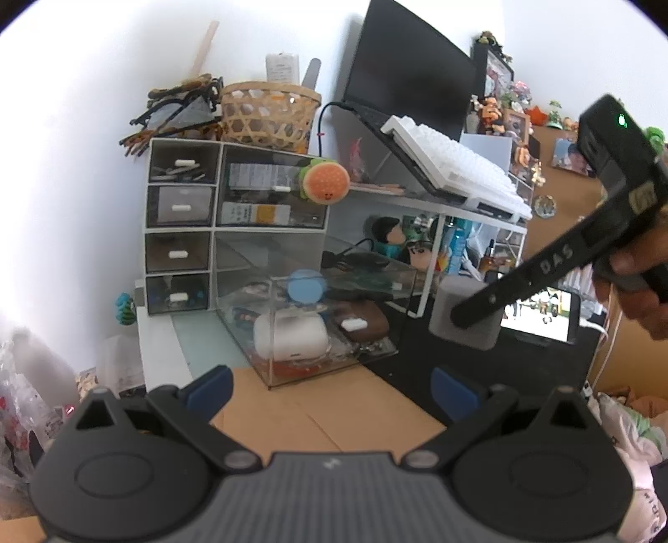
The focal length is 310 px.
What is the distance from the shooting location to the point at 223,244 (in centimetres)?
29.0

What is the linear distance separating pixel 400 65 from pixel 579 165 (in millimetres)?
615

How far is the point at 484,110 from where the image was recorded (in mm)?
646

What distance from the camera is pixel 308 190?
0.329 m

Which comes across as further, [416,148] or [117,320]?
[117,320]

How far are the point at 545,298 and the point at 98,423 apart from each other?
18.62 inches

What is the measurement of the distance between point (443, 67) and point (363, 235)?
0.419m

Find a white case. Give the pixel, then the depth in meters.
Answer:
[289,336], 0.227 meters

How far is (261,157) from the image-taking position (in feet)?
1.013

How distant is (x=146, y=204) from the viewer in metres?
0.252

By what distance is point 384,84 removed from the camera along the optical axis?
0.443 metres

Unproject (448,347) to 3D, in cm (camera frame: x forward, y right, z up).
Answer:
(32.7, 13.1, -5.9)

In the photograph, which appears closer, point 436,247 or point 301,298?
point 301,298

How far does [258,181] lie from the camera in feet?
1.044

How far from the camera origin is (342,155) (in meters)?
0.534

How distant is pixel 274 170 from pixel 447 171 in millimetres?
201

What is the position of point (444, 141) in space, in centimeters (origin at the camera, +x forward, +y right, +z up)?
(39.6, 16.6, 22.7)
